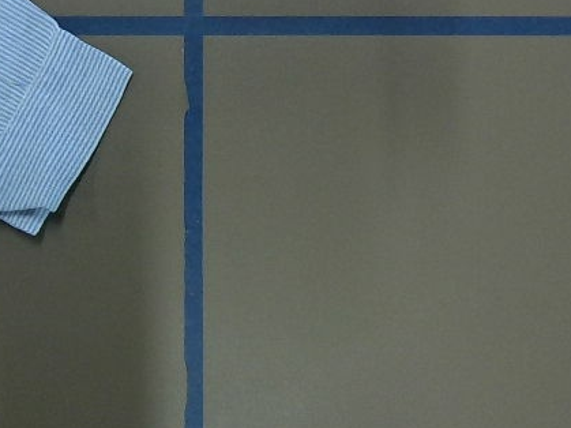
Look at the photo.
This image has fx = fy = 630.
the surface at (435, 424) depth from viewpoint (cm): 34.7
the surface at (435, 424) to the surface at (90, 97) dist (cm): 25.6
spatial distance the surface at (76, 47) to the surface at (10, 165) (cm): 7.1
est. distance the surface at (203, 379) to the surface at (484, 288) (cm): 15.9
the surface at (484, 288) distance from lens (cm): 34.4
